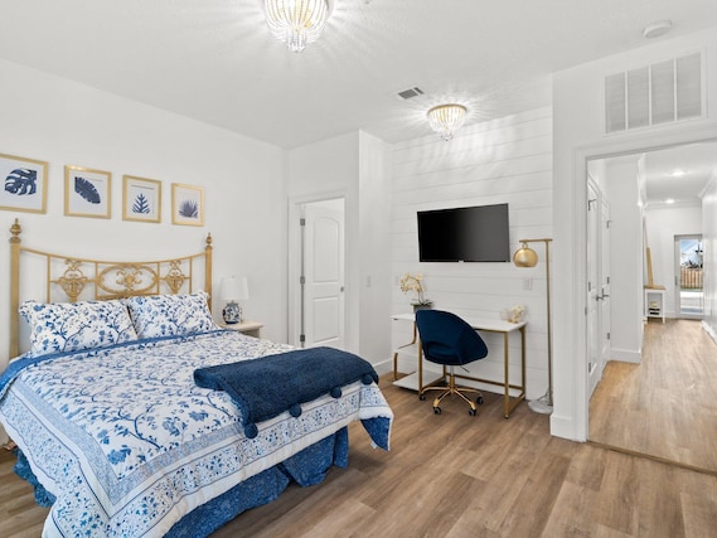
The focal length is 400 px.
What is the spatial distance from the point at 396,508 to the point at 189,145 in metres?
3.65

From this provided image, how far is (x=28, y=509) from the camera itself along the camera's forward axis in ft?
6.92

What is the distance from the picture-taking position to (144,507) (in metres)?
1.46

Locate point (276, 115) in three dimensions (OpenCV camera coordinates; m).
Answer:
(-0.80, -1.50, 3.92)

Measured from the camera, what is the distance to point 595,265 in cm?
414

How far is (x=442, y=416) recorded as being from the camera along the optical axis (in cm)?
342

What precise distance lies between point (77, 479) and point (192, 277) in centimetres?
269

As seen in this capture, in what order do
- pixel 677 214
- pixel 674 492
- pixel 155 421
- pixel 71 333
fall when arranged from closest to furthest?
1. pixel 155 421
2. pixel 674 492
3. pixel 71 333
4. pixel 677 214

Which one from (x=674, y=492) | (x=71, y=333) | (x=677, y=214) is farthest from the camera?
(x=677, y=214)

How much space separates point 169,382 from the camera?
6.98 ft

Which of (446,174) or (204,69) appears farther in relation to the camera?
(446,174)

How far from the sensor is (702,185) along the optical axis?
7.40 meters

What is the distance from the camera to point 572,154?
291 cm

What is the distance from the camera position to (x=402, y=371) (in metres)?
4.74

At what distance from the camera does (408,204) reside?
4649 mm

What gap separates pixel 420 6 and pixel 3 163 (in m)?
3.07

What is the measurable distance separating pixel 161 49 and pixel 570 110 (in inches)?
115

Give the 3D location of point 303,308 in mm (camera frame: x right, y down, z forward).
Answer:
(-692, 488, 4995)

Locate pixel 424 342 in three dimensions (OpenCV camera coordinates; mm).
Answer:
(588, 656, 3593)

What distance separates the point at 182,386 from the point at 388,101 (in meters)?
2.87

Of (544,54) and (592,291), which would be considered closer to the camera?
(544,54)

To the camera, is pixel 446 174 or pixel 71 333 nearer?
pixel 71 333

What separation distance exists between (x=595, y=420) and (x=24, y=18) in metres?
4.93
